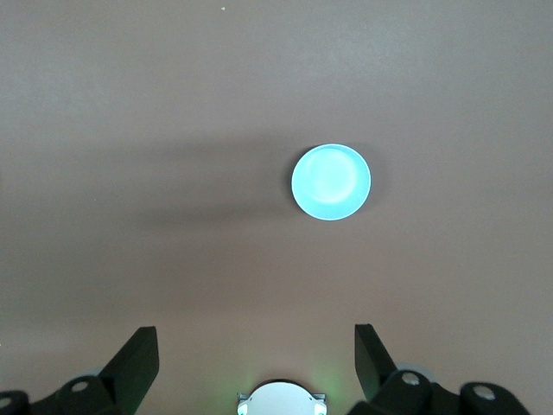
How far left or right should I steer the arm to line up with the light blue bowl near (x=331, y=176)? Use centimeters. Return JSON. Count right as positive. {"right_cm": 10.1}
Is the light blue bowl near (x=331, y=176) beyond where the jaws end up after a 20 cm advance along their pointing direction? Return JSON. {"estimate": true}
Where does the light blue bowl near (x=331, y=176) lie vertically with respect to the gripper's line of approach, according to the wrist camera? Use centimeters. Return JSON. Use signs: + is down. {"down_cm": -6.7}
